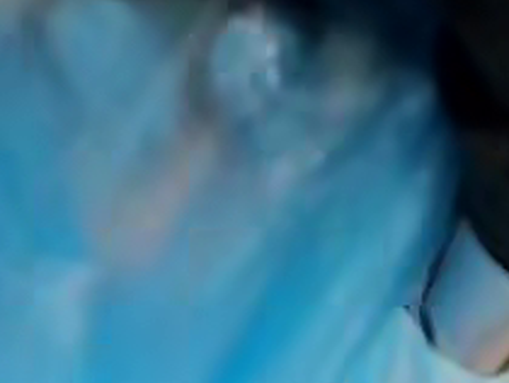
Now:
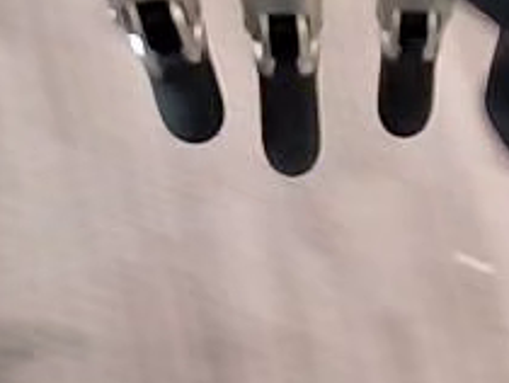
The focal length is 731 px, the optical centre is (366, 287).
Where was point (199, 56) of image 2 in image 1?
moved
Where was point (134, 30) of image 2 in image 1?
moved
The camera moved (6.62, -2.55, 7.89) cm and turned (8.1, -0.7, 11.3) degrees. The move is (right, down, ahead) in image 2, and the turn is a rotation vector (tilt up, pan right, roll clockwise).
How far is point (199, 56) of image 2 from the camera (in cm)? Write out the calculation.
Same point in image 1: it moved, so can't triangulate
Estimated depth ≈ 15.8 cm
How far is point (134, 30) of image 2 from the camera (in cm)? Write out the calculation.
Same point in image 1: it moved, so can't triangulate
Estimated depth ≈ 14.5 cm
